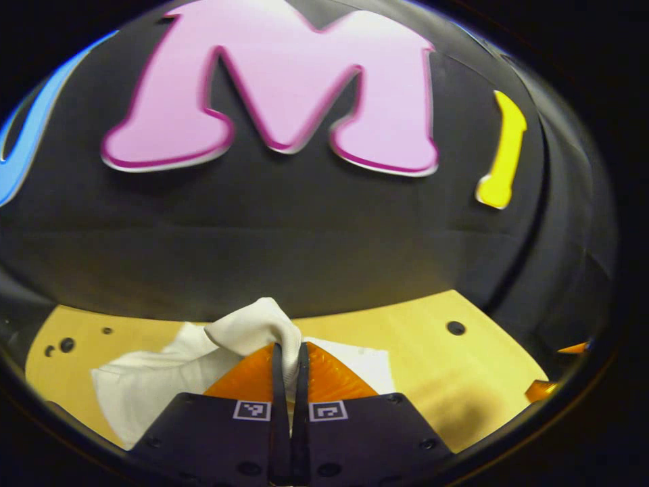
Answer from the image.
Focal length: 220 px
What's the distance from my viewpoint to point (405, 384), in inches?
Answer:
roughly 11 inches
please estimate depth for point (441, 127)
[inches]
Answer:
roughly 7 inches
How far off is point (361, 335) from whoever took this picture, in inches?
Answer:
roughly 14 inches
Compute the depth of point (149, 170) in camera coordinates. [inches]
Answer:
roughly 5 inches
